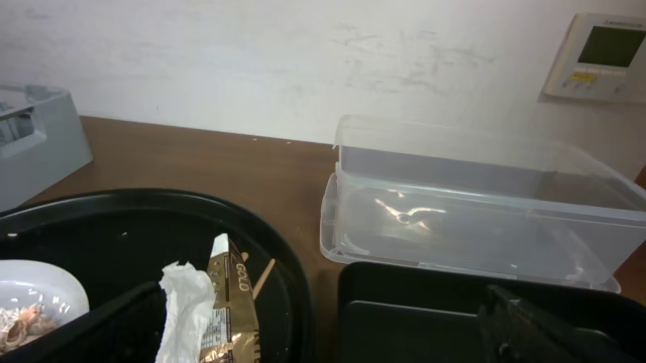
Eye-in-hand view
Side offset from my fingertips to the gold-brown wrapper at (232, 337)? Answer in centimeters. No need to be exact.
Left by 6 centimeters
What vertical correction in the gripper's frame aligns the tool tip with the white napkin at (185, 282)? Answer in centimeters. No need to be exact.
Down by 8 centimeters
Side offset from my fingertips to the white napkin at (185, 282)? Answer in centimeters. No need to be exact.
Left by 9 centimeters
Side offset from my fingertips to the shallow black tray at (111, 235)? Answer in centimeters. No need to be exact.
Left by 23 centimeters
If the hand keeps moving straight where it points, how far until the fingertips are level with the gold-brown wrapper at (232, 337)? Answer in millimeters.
84 millimeters
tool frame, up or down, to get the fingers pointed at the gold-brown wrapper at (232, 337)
Down
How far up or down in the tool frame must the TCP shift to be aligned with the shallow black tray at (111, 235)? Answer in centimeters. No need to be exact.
Down by 13 centimeters
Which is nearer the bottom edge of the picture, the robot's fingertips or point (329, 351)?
Point (329, 351)
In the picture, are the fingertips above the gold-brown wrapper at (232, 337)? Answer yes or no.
Yes
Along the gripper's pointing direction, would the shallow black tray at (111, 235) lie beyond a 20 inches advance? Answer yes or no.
No
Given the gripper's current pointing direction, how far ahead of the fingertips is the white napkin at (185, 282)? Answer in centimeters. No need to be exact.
10 centimeters
